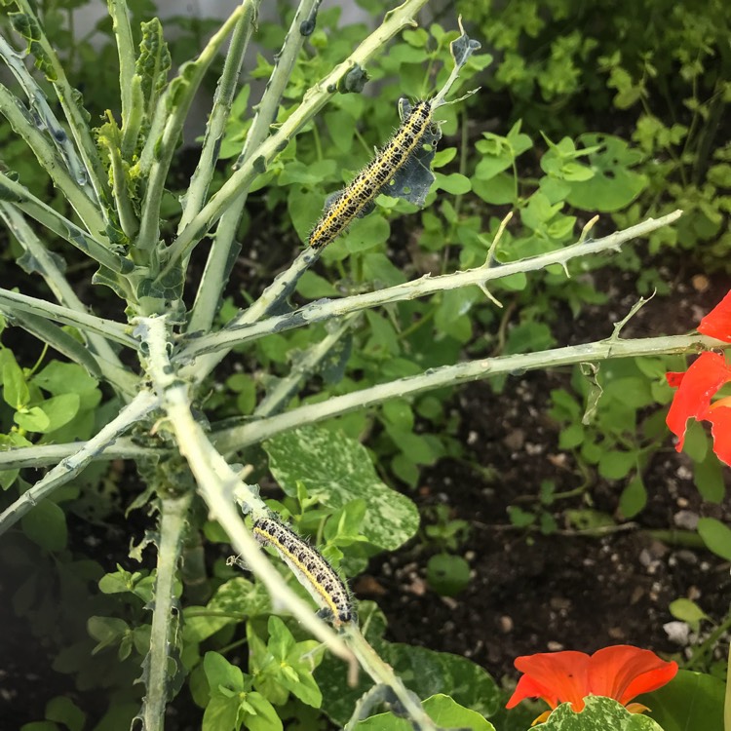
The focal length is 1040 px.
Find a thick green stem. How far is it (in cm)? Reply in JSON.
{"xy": [453, 377], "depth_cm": 27.5}
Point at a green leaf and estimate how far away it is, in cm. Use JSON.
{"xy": [342, 480], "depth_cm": 34.0}
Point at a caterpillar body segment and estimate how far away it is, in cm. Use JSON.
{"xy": [375, 174], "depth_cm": 26.0}
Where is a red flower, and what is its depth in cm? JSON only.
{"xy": [590, 675], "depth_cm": 27.8}
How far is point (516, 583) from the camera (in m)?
0.43
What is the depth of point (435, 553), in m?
0.43
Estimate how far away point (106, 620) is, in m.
0.32
